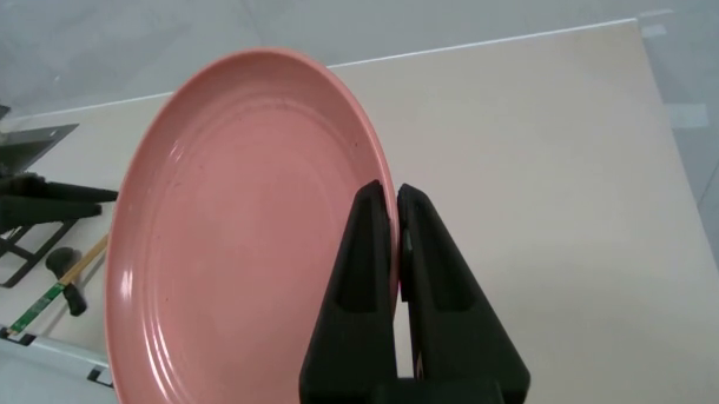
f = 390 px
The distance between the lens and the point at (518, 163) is 43.0 cm.
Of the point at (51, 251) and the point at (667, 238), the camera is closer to the point at (667, 238).
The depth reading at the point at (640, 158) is 38.0 cm.
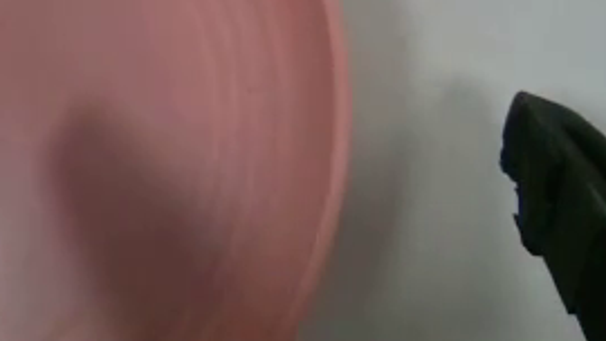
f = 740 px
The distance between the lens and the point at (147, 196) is 14.2 cm.
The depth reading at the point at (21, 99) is 14.8 cm.
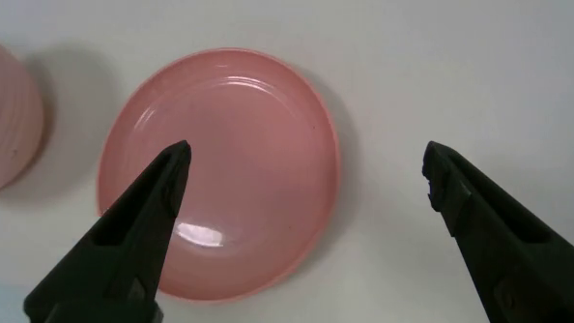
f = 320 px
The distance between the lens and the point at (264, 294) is 20.8 cm.
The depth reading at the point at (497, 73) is 20.8 cm.
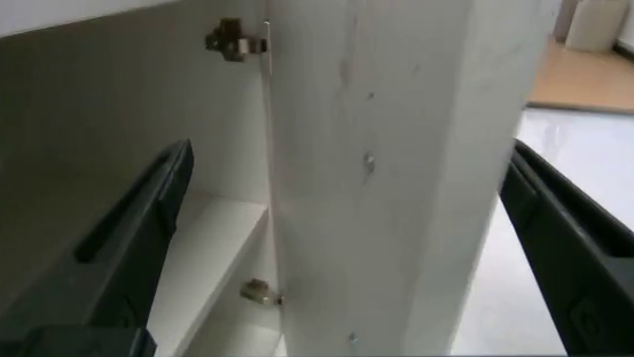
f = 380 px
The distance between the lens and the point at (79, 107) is 51.9 cm.
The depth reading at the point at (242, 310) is 65.7 cm.
